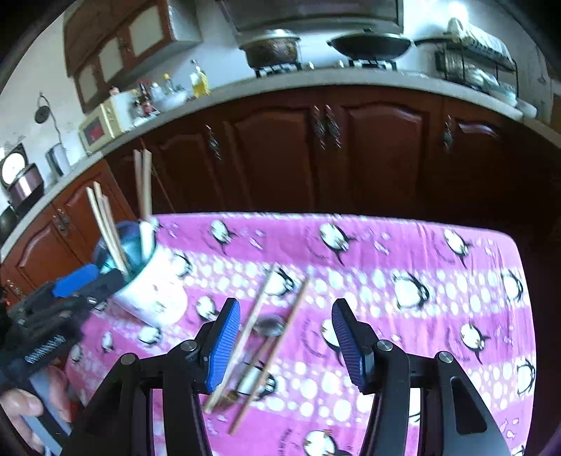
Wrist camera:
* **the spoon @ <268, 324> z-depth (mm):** 271
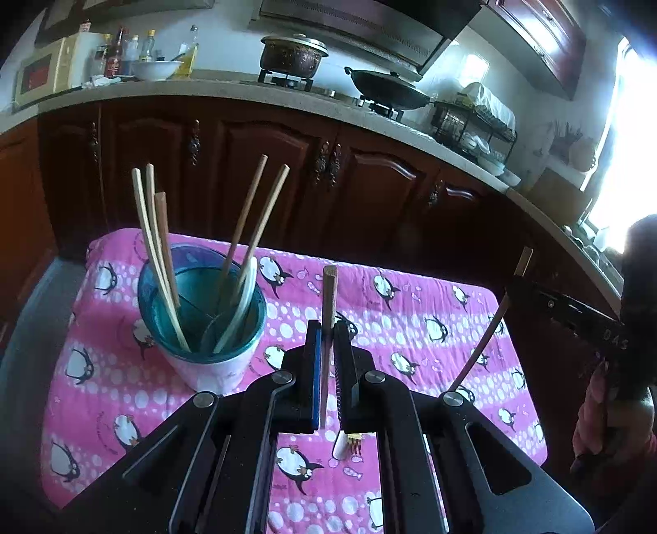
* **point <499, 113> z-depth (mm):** 935
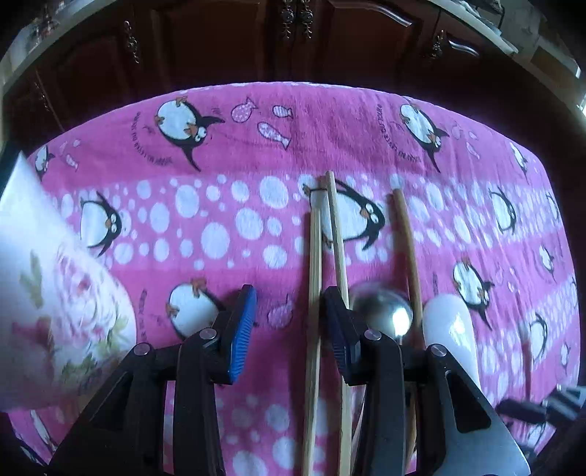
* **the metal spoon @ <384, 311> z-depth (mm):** 117
